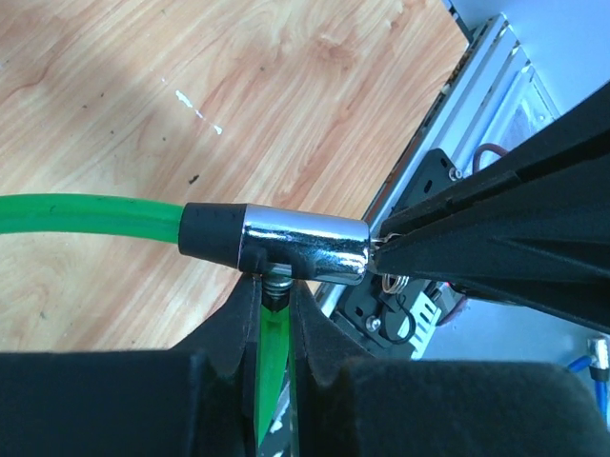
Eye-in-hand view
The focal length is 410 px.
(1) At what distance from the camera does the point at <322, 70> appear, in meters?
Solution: ~0.356 meters
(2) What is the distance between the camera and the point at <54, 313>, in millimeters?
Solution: ~240 millimeters
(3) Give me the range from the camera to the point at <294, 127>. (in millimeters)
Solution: ~339 millimeters
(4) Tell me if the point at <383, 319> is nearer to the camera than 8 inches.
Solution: no
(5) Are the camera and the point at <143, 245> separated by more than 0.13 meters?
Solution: yes
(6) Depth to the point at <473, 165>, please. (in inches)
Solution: ~18.1 inches
